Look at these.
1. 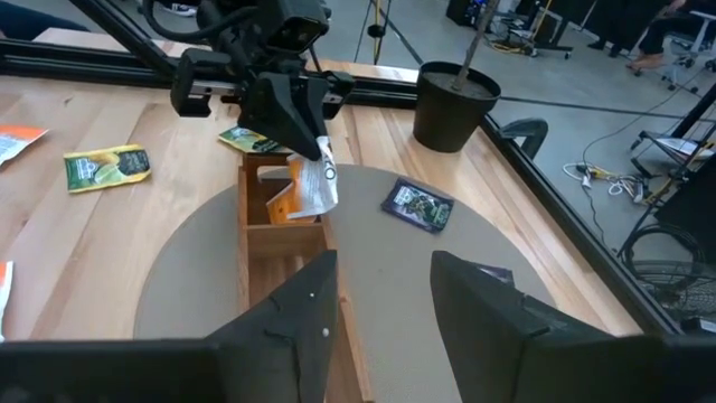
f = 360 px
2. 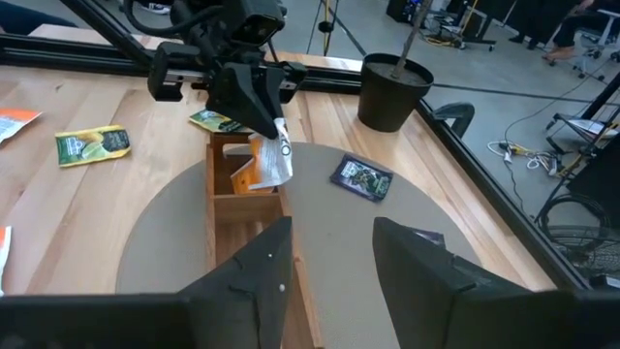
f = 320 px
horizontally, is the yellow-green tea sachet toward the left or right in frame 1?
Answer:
left
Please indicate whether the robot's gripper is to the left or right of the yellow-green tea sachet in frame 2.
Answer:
right
